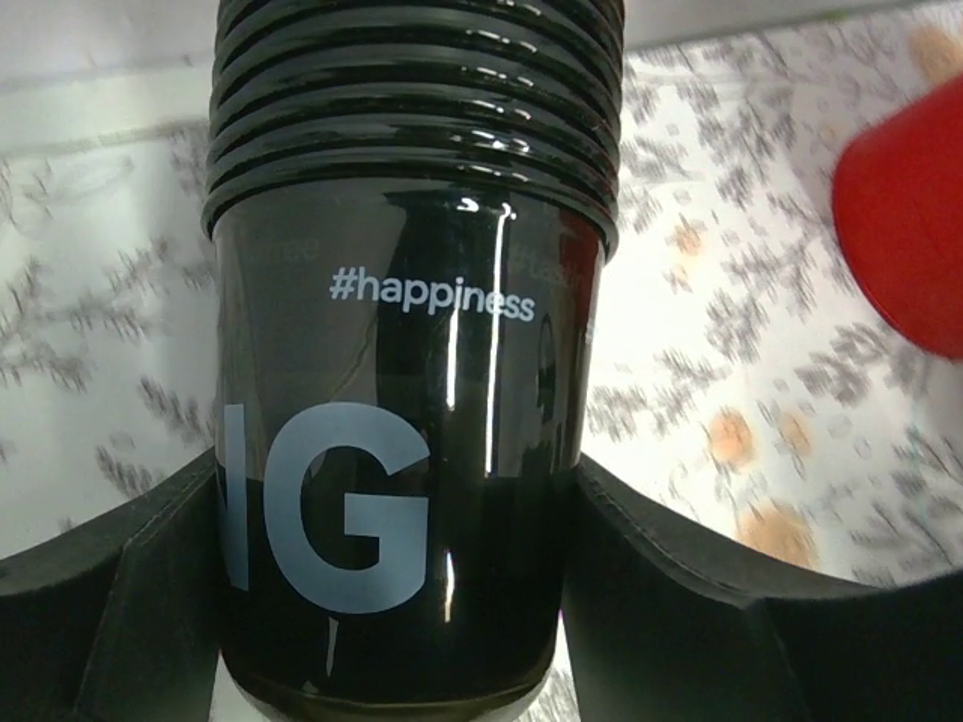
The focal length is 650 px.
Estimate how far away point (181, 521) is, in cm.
9.7
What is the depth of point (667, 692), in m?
0.075
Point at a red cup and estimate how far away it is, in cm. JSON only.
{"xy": [939, 172], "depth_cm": 21.6}
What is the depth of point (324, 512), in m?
0.097
